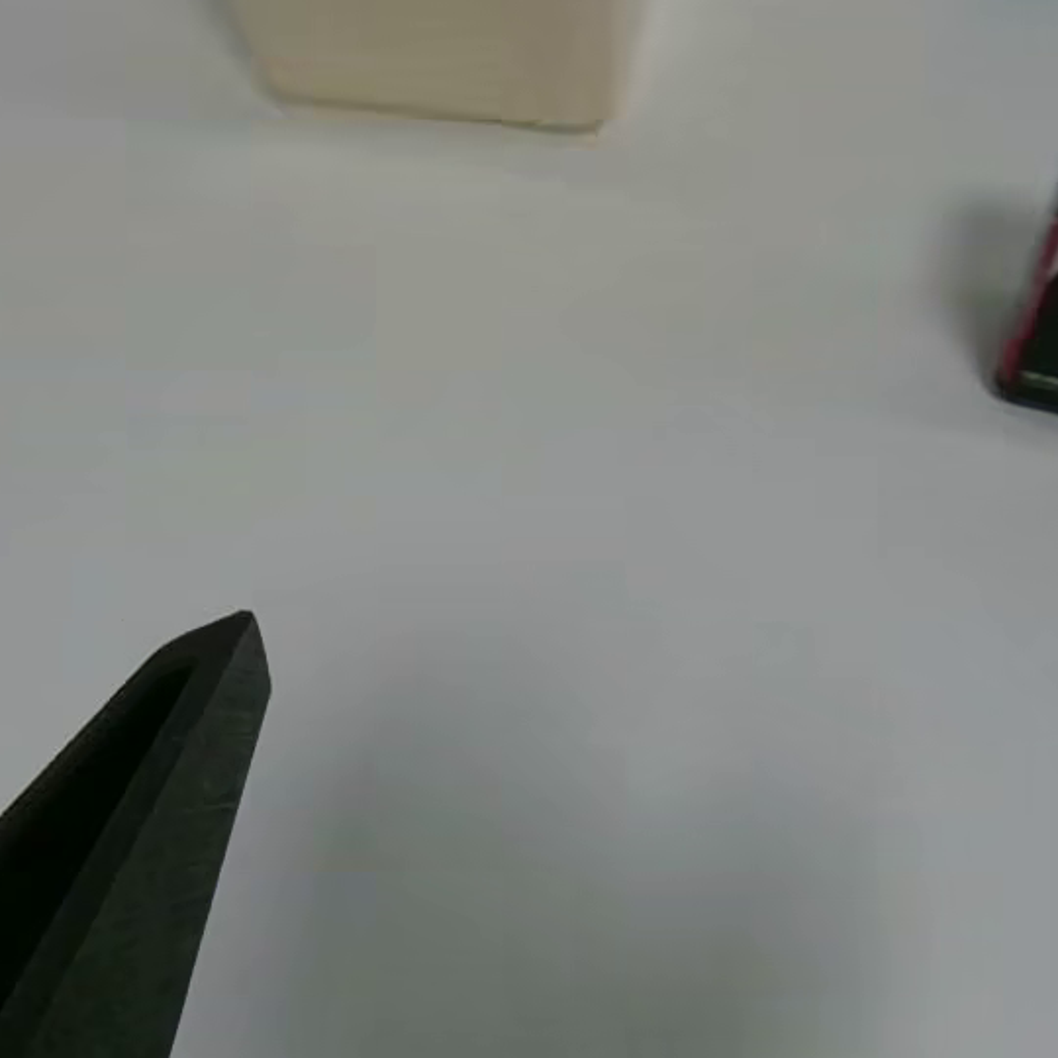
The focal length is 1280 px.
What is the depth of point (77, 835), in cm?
9.1
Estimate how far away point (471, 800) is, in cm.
29.5
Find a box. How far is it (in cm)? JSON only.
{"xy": [441, 55], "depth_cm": 35.4}
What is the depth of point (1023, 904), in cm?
28.4
